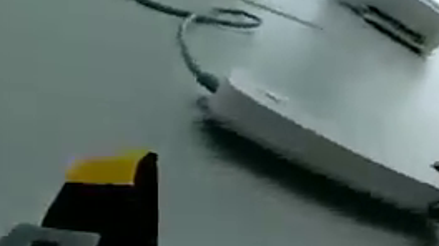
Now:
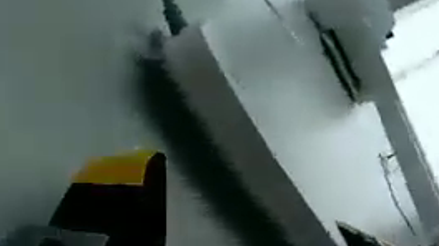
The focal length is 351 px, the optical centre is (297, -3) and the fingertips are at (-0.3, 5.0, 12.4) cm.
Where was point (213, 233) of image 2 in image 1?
[325, 222]
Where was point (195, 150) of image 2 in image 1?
[283, 170]
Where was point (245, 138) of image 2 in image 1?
[319, 147]
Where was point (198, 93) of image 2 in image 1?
[259, 130]
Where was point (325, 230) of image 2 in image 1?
[421, 182]
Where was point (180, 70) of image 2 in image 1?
[232, 119]
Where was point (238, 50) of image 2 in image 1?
[293, 77]
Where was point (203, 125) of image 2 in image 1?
[277, 150]
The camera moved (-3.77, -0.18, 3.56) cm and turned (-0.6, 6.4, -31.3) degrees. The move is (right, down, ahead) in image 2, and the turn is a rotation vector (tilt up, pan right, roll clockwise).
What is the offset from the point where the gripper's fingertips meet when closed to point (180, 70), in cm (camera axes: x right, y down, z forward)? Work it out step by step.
In image 1: (232, 119)
Lens distortion: small
Without the rotation = (232, 119) rotated by (0.6, -6.4, 31.3) degrees = (137, 56)
Shift in x = 137 − 180 = -43 px
Pixels from centre = 137 − 297 = -160 px
Depth = (focal length × move right − pixels from centre × move ahead) ÷ shift = (351 × (-3.77) − (-160) × 3.56) ÷ (-43) = (-1323.27 − (-569.6)) ÷ (-43) = -753.67 ÷ (-43) = 17.5 cm
Right of the camera ≈ -6.2 cm
Down from the camera ≈ 3.9 cm
Offset = (right, down, depth) − fingertips = (-6.2, 3.9, 17.5) − (-0.3, 5.0, 12.4) = (-5.9, -1.1, 5.1) cm
If I closed now, would that point be between the fingertips? no
